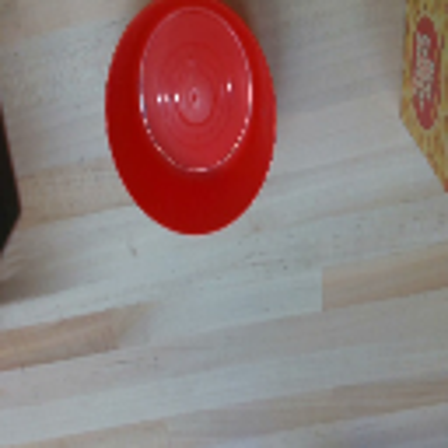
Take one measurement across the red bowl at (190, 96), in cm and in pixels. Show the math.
True size ≈ 12.8 cm
Opposite edges: (106, 117), (274, 117)
Size in the image = 274 − 106 = 168 px
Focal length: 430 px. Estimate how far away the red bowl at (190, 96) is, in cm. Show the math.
Depth = focal length × true size ÷ size in the image = 430 × 12.8 ÷ 168 = 32.8 cm
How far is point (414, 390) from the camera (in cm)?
46.5
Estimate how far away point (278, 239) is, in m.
0.402
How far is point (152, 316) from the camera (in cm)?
43.4
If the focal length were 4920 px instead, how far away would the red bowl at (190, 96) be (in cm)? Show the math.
Depth = focal length × true size ÷ size in the image = 4920 × 12.8 ÷ 168 = 374.9 cm
